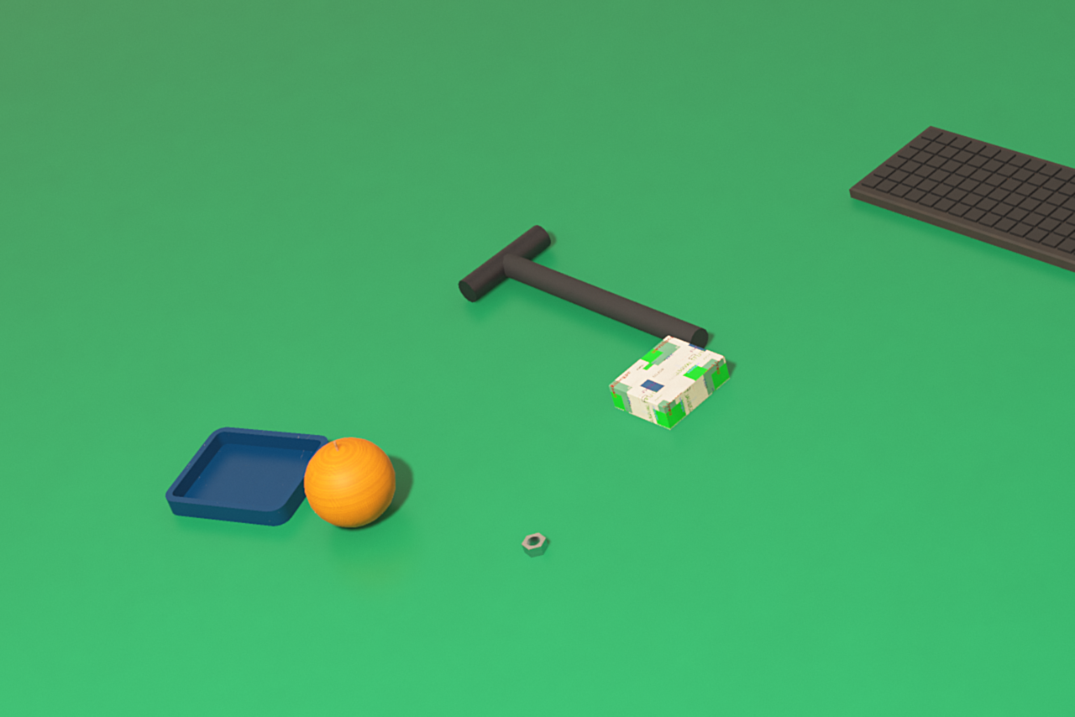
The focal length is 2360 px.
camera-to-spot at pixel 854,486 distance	7 ft
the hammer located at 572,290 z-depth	8 ft
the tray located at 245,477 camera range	8 ft
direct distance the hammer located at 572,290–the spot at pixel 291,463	1 ft
